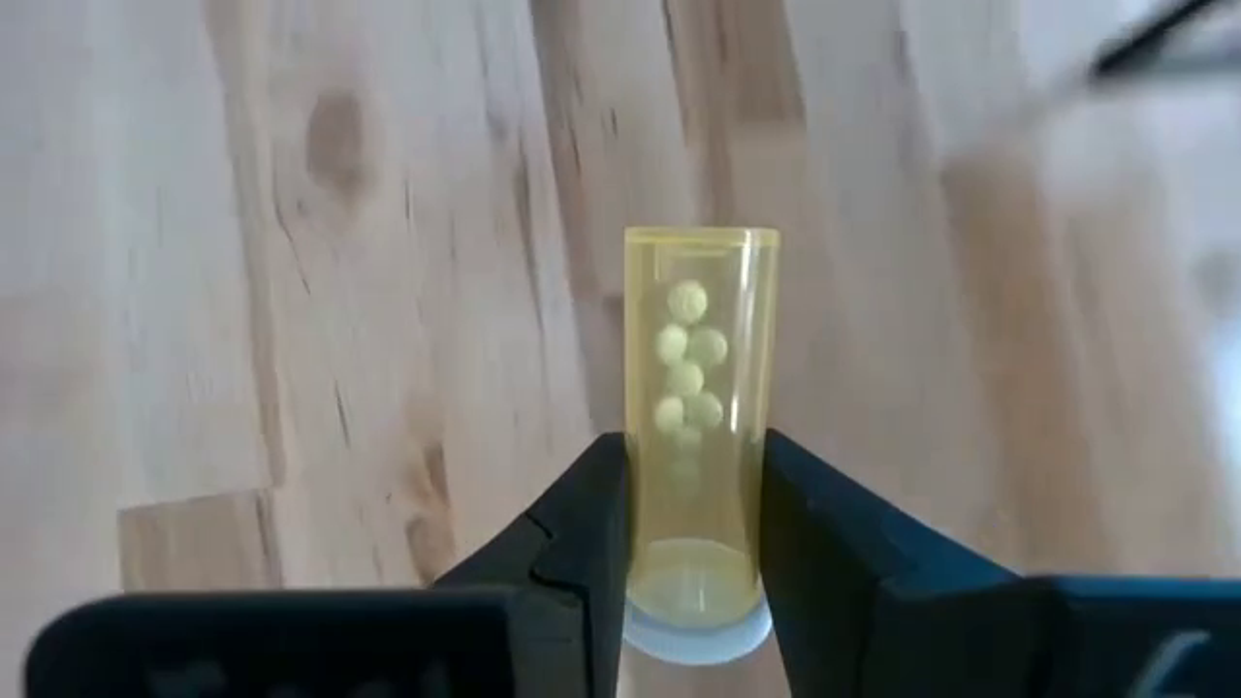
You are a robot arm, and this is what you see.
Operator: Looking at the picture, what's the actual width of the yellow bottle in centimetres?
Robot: 2.1
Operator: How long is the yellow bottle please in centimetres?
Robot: 6.7
